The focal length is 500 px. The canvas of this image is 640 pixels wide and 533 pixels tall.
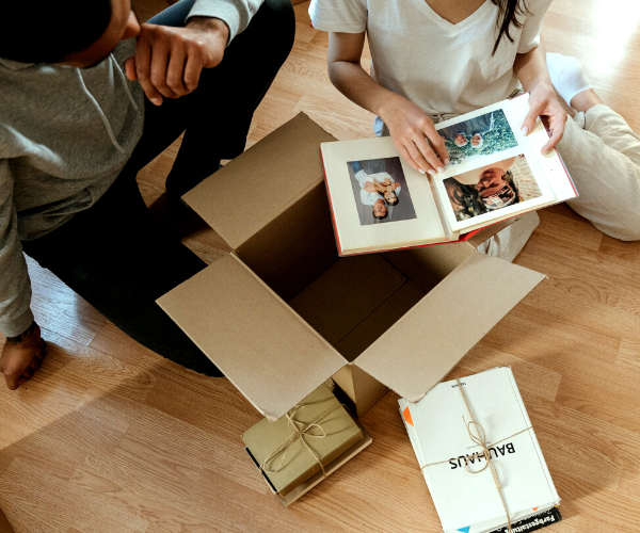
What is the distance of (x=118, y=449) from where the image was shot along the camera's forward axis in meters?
0.98

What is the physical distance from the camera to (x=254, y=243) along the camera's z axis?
2.41ft

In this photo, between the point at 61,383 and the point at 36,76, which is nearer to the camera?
the point at 36,76

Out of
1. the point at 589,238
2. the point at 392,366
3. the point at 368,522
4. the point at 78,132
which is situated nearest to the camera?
the point at 392,366

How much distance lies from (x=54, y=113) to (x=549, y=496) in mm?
971

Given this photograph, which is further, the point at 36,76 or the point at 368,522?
the point at 368,522

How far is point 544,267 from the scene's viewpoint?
1.09 m

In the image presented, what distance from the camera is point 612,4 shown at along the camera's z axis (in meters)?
1.42

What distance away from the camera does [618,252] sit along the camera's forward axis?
3.59 feet

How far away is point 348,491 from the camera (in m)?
0.92

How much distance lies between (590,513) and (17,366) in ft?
3.68

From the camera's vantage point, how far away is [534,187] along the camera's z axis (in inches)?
27.5

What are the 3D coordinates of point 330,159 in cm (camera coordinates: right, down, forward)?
(2, -16, 75)

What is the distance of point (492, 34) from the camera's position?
0.79 metres

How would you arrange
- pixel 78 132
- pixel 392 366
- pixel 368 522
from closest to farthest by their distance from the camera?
pixel 392 366
pixel 78 132
pixel 368 522

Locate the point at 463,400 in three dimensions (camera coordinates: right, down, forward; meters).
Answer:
(0.26, 0.25, 0.91)

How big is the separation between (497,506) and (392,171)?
59 cm

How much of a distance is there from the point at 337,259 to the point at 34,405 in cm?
70

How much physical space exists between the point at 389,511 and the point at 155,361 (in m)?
0.56

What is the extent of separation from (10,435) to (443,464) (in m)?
0.86

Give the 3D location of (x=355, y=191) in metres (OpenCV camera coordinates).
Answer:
(0.05, -0.11, 0.75)

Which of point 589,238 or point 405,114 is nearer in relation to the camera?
point 405,114

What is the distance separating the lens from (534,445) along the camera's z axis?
873 millimetres
